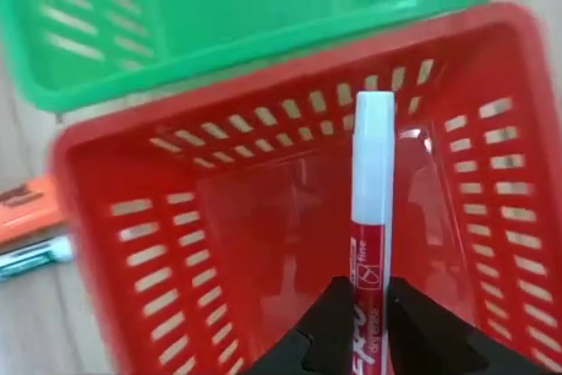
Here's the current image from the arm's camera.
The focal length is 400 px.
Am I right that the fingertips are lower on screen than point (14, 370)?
No.

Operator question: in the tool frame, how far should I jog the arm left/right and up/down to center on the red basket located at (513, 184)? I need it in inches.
Move 1.5 inches right and 1.1 inches up.

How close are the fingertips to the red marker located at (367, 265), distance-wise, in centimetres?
Something like 1.5 centimetres.

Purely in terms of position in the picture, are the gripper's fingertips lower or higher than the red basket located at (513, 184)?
The gripper's fingertips are lower in the picture.

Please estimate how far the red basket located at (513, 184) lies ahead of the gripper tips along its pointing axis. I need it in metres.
Around 0.005 metres to go.

